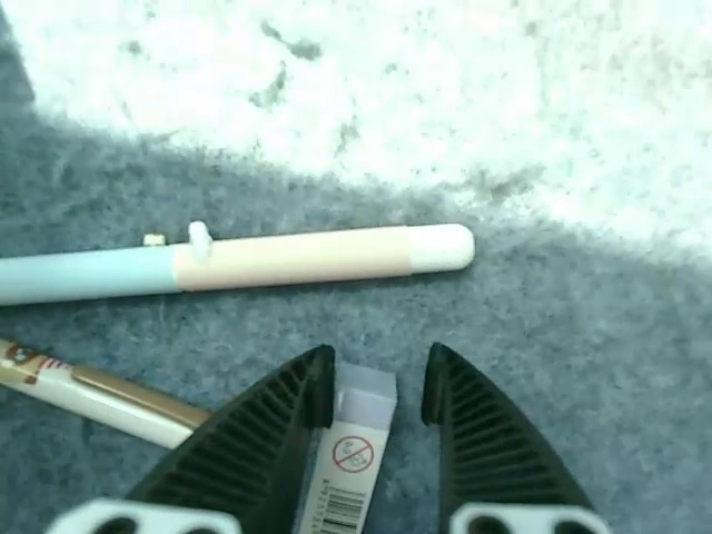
The range from the camera to the eraser seen at column 358, row 441 is 121 mm.
Of the point at column 196, row 492 and the point at column 135, row 200, the one in front from the camera's view is the point at column 196, row 492.
A straight line from the eraser seen at column 358, row 441 to the point at column 95, row 283 would be 75 mm long.
Measured from the camera, the point at column 595, row 187 is 122 mm away.
The point at column 95, row 283 lies at roughly 123 mm from the camera.
